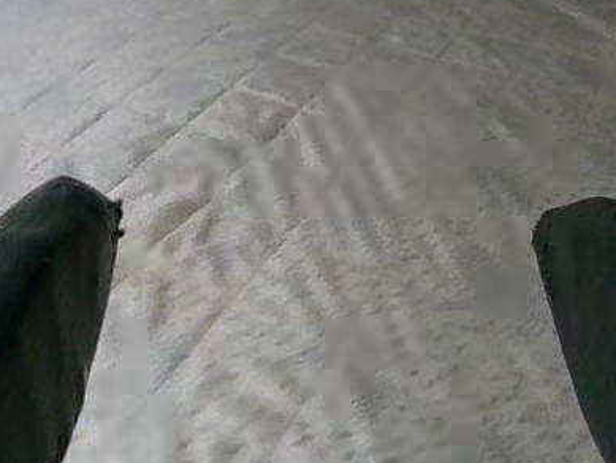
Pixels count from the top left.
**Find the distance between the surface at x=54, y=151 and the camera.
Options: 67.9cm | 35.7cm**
67.9cm

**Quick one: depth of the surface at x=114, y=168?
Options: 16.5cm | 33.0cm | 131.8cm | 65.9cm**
65.9cm

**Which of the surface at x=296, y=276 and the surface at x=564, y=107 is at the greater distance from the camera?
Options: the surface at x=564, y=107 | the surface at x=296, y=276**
the surface at x=564, y=107

